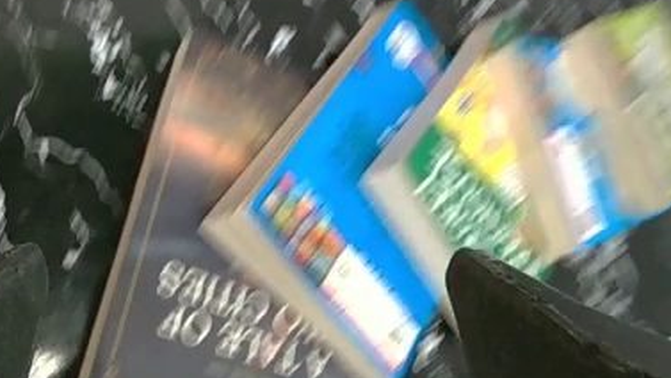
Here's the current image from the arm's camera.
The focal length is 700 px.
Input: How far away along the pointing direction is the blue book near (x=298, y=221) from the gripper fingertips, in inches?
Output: about 4.8in
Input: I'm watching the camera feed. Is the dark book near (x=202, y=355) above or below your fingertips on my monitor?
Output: below
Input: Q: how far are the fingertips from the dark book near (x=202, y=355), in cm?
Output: about 20.0cm
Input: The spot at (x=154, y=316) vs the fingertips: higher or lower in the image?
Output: lower
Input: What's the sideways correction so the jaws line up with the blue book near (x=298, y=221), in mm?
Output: 18mm right
